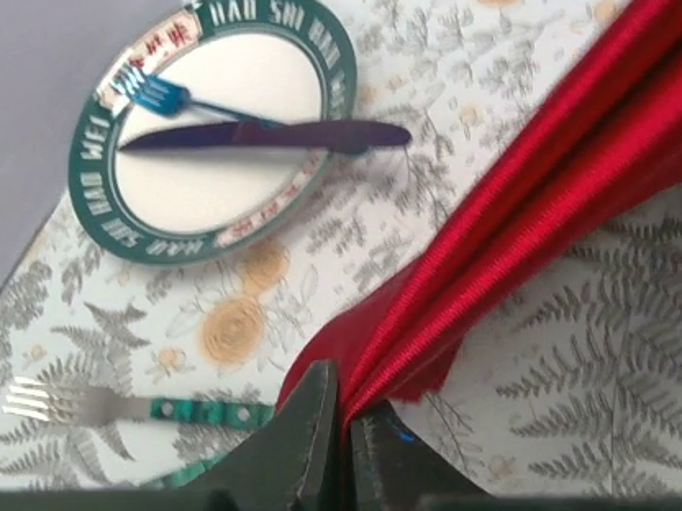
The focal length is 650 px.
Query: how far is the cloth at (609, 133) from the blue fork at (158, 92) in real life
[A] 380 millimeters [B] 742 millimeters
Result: [A]
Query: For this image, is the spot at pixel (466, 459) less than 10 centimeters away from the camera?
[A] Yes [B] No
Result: [B]
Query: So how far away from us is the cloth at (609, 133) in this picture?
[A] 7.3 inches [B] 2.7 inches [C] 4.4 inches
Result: [C]
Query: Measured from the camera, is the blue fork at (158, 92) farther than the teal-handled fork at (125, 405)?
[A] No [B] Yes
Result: [B]
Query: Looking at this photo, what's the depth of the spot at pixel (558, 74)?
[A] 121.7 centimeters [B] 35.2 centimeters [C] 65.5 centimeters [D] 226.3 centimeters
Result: [B]
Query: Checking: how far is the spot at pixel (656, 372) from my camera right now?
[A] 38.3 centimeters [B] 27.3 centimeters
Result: [B]
